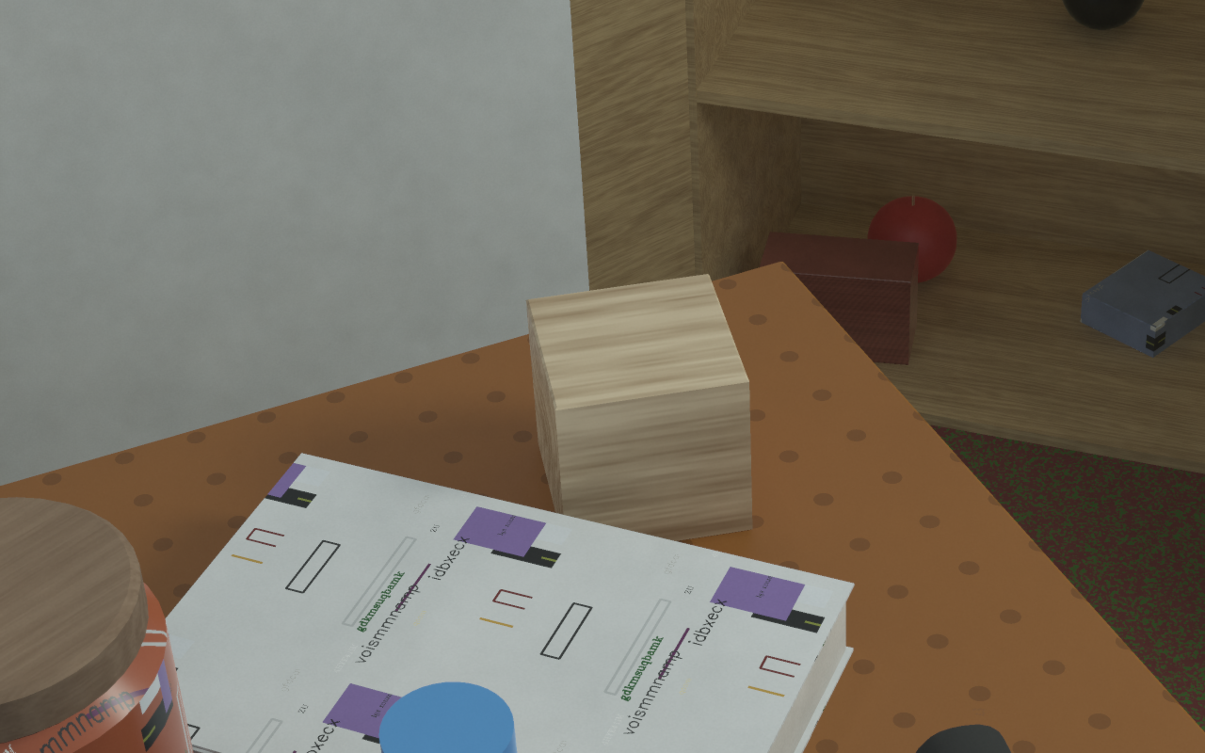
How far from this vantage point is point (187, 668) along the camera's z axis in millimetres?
727

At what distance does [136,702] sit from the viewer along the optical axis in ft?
1.856

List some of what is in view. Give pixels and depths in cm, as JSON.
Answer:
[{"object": "block", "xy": [643, 408], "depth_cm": 76.9}]

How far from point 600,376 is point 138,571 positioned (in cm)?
23.1

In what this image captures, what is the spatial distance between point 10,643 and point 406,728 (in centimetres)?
9.0

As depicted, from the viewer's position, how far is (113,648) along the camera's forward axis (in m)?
0.558

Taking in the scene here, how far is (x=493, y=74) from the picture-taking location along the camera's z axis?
111.8 cm

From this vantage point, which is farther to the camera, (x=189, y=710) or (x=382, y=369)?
(x=382, y=369)

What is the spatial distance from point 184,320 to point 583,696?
468mm

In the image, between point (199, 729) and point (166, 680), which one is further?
point (199, 729)

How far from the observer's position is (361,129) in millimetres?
1106

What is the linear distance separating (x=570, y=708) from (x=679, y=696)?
3.1 cm

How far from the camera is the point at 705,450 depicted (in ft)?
2.567

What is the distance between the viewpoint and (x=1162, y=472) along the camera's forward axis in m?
1.981

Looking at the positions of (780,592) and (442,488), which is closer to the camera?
(780,592)

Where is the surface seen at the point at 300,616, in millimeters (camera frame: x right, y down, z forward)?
(-90, 72, 743)

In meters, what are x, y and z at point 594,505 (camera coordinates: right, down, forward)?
(-0.003, 0.041, 0.788)

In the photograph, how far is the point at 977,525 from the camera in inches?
31.56
